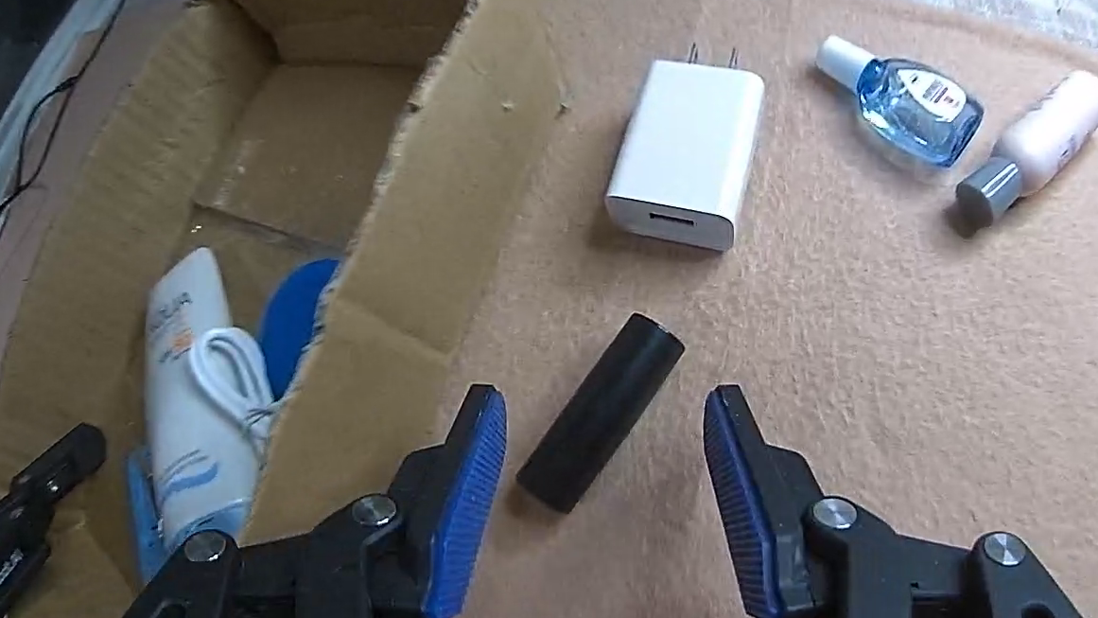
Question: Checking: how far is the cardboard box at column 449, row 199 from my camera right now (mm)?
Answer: ~135 millimetres

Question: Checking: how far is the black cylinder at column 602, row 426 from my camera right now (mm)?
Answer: ~135 millimetres

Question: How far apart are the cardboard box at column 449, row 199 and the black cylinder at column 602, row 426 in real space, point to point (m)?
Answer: ~0.065 metres

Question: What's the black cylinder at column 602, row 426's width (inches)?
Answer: ~0.7 inches

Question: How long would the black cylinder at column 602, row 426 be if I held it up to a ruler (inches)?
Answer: ~2.1 inches

